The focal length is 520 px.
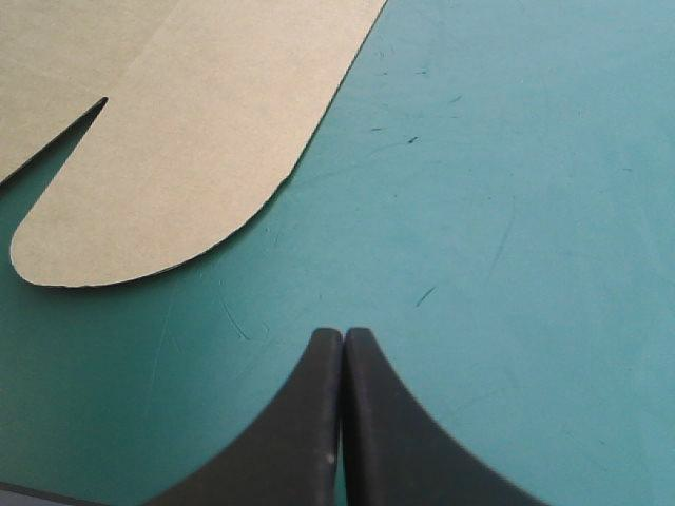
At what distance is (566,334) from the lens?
22.0cm

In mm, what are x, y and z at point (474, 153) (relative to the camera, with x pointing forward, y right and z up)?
(253, 67, 37)

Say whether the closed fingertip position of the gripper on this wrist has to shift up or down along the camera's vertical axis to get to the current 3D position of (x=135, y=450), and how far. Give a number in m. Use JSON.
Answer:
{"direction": "down", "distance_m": 0.053}

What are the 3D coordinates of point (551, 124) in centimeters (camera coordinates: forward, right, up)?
(26.0, 10.6, 5.1)

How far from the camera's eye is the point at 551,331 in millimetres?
220

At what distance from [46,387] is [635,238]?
0.849 ft

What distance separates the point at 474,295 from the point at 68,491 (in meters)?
0.177

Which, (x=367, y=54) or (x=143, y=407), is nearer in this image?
(x=143, y=407)

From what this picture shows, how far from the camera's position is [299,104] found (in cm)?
25.4

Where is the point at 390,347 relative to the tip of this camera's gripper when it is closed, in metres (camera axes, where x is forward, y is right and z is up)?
(0.095, 0.021, -0.017)

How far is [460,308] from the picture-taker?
8.82 inches

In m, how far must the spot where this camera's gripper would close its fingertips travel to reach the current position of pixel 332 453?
0.050

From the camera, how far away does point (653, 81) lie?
269mm

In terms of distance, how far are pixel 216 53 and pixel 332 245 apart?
11.6 cm

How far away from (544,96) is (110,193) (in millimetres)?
214

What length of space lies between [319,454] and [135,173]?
0.194 metres

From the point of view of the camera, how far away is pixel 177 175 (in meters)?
0.235

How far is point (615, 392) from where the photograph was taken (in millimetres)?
211

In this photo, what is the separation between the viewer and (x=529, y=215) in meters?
0.241

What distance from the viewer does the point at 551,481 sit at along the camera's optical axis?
19.8 centimetres

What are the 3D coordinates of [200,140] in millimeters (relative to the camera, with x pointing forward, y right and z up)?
(243, -63, 41)

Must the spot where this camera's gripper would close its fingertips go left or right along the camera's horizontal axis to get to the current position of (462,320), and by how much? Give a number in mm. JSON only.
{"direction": "right", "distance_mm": 52}

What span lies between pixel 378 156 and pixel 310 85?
0.162 ft
